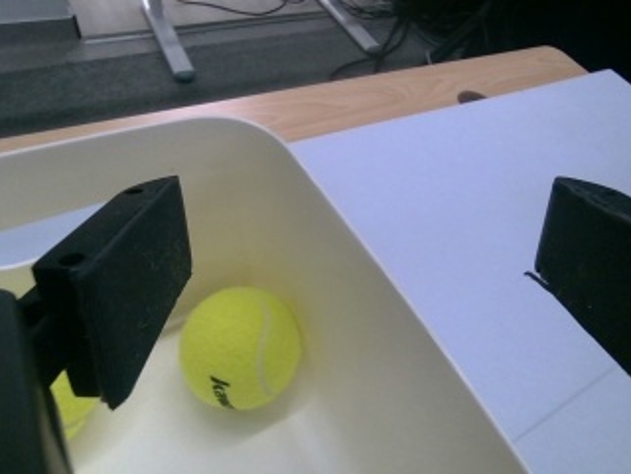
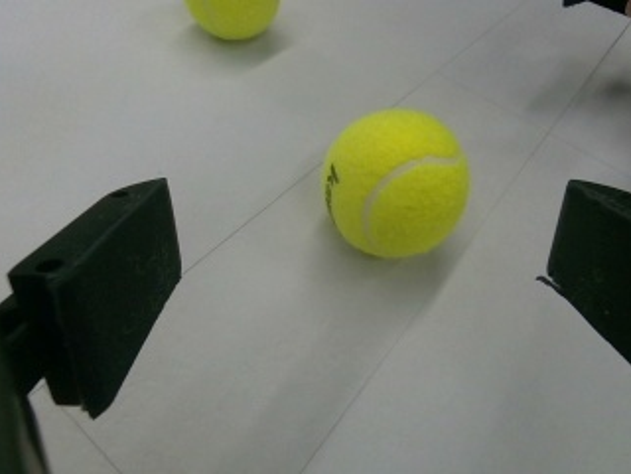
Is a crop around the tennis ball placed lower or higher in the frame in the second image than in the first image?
higher
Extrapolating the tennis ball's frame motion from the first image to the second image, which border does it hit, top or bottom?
top
